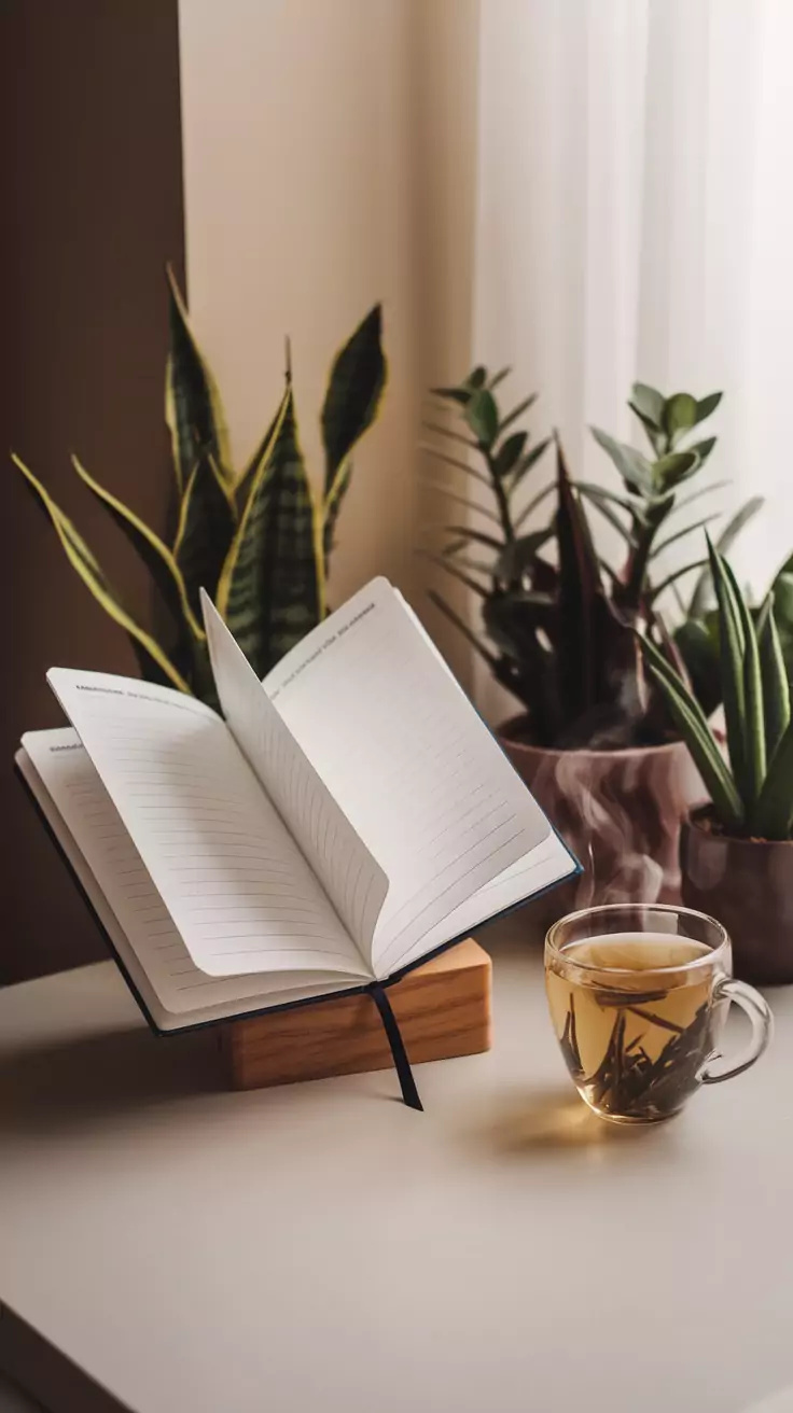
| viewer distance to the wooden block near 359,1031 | 1.062m |
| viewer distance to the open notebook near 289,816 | 1.093m |
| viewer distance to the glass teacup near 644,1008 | 0.982m |
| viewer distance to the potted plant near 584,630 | 1.247m |
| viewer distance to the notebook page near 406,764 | 1.100m |
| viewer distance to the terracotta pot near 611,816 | 1.211m |
